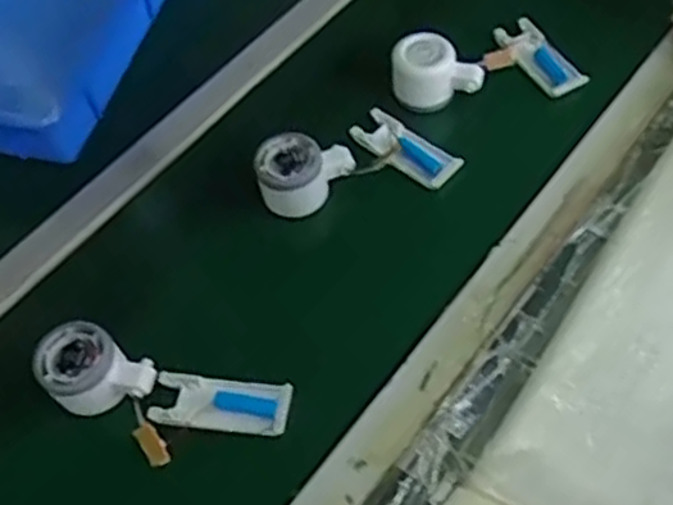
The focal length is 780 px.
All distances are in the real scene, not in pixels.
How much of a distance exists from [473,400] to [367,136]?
0.28 meters

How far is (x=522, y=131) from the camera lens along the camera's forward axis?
2.398 feet

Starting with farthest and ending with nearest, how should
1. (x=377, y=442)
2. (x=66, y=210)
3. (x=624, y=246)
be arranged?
(x=66, y=210) > (x=624, y=246) > (x=377, y=442)

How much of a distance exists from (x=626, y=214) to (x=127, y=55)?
20.08 inches

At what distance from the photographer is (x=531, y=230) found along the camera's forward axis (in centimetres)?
65.4

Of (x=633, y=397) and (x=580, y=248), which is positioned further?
(x=580, y=248)

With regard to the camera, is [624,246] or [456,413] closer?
[456,413]

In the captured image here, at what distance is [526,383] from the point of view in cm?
58.3

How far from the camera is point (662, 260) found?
2.040 ft

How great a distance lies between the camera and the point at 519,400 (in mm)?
577

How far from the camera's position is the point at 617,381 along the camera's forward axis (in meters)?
0.58

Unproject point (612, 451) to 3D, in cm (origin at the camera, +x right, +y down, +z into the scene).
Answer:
(19.7, 14.2, 54.9)

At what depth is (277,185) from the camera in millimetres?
665

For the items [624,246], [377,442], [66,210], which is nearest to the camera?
[377,442]

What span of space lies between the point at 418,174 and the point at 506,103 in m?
0.12

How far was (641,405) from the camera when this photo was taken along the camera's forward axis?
569 millimetres

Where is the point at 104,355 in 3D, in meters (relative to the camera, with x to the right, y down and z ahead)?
(-0.174, 0.077, 0.592)

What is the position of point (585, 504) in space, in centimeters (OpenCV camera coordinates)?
(17.1, 17.4, 53.1)

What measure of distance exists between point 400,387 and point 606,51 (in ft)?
1.22

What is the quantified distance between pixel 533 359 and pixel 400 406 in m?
0.11

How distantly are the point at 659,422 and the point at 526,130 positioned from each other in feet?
0.97

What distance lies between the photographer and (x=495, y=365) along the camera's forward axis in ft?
1.96
